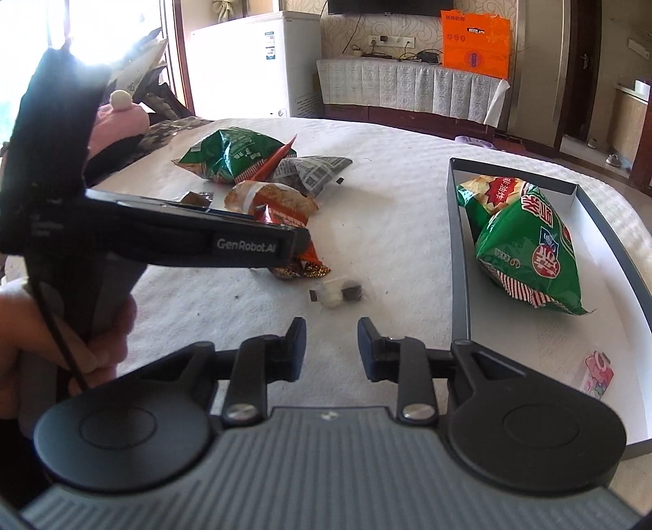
Estimate the distance from the camera to the spot at pixel 547,77. A rough figure will do.
Answer:
56 in
How far is the spot at pixel 332,149 from me, looking through this camera? A rough figure will do.
Answer:
17 in
What's the range from the camera to the spot at pixel 234,314? A rough figure will do.
Answer:
8 in
How far apart are the spot at pixel 373,227 and the spot at pixel 234,314 in real space, point to point? A rough figure will do.
Answer:
6 in
Of the spot at pixel 373,227 and the spot at pixel 397,186, which has the smaller depth?
Answer:
the spot at pixel 373,227
